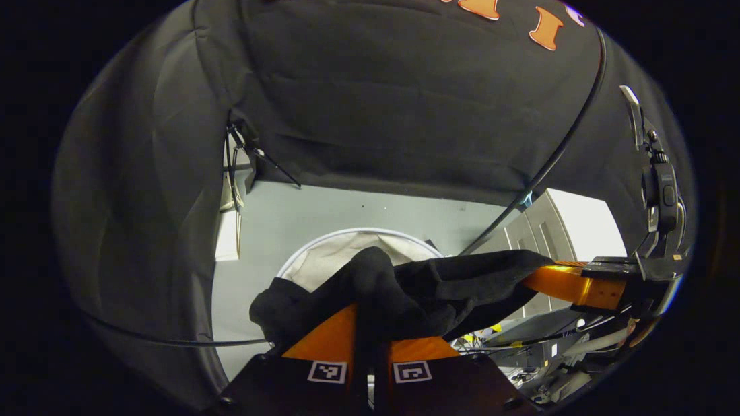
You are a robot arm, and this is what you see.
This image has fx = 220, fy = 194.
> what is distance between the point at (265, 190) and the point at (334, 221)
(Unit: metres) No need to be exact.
0.47 metres.
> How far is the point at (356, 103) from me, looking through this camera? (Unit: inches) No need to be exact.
29 inches.
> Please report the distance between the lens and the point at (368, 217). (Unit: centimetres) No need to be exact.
111 centimetres.
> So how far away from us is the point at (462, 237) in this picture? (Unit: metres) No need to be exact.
1.09 metres.
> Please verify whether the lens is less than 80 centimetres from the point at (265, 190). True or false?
False.
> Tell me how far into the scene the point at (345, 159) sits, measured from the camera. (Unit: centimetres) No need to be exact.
102 centimetres.
